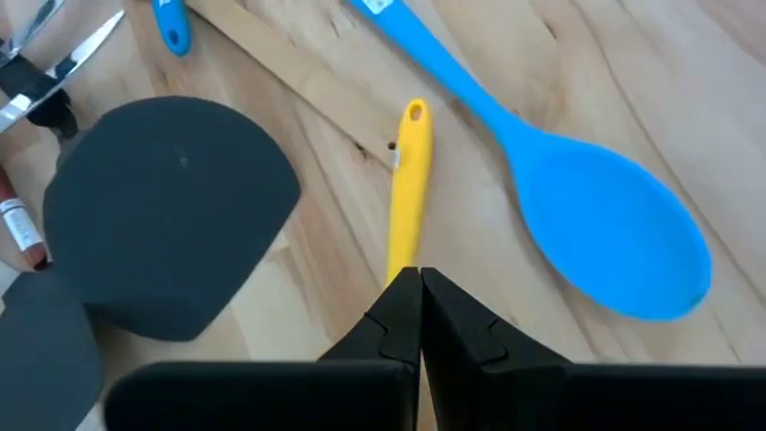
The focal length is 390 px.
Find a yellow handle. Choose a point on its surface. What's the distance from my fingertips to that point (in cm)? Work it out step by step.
Where the fingertips would meet: at (421, 283), depth ~ 10.9 cm
Yellow handle: at (413, 149), depth ~ 18.9 cm
Ahead = object depth - fingertip depth = 18.9 - 10.9 = 8.0 cm
Right of the fingertips ~ 0.4 cm
Down from the fingertips ~ -5.2 cm
Total distance = sqrt(ahead**2 + right**2 + down**2) = sqrt(8.0**2 + 0.4**2 + (-5.2)**2) = 9.5 cm
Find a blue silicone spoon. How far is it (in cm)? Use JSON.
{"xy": [171, 28], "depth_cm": 23.2}
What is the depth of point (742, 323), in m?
0.17
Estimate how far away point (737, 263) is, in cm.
16.9
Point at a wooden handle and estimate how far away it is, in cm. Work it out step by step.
Position in the image: (336, 99)
Opposite edges: (288, 86), (313, 54)
Span in pixels = sqrt((313 - 288)**2 + (86 - 54)**2) = 41 px
True span ~ 2.4 cm
Distance from the camera = focal length * true span / span in pixels = 390 * 2.4 / 41 = 22.8 cm
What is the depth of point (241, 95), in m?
0.23
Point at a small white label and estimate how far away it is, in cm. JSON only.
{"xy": [19, 223], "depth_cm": 23.3}
